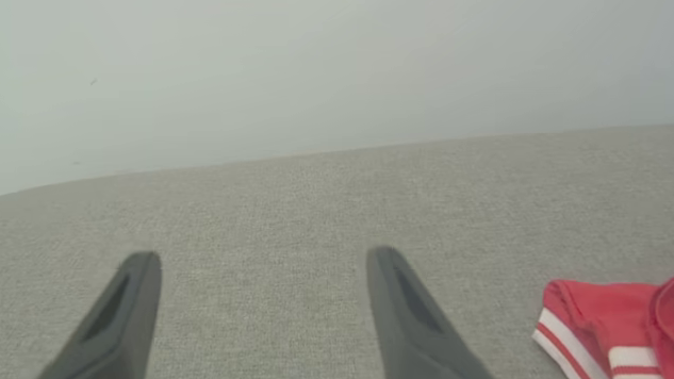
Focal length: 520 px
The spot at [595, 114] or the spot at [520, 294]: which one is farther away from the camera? spot at [595, 114]
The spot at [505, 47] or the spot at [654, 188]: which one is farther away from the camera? spot at [505, 47]
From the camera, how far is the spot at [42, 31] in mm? 631
